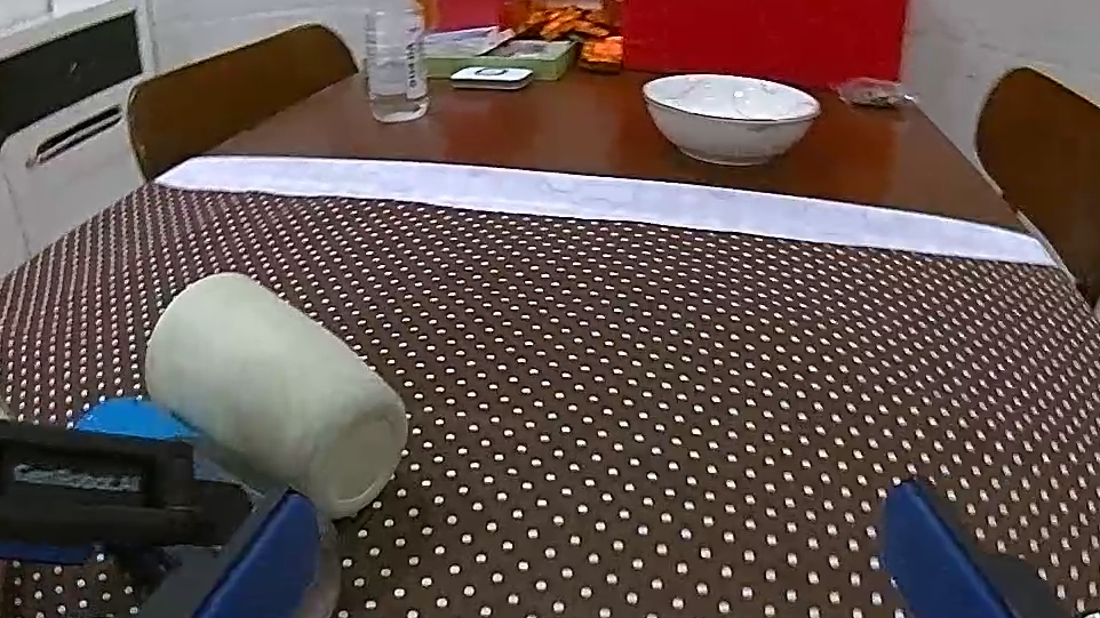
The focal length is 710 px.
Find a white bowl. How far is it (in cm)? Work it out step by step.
Location: (725, 128)
Edges: (650, 115), (809, 125)
Apparent span = √((809 − 650)² + (125 − 115)²) = 159 px
True span ≈ 14.4 cm
Depth = focal length × true span ÷ apparent span = 710 × 14.4 ÷ 159 = 64.3 cm
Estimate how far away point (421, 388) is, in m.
0.345
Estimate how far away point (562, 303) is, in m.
0.420
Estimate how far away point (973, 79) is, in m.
1.045
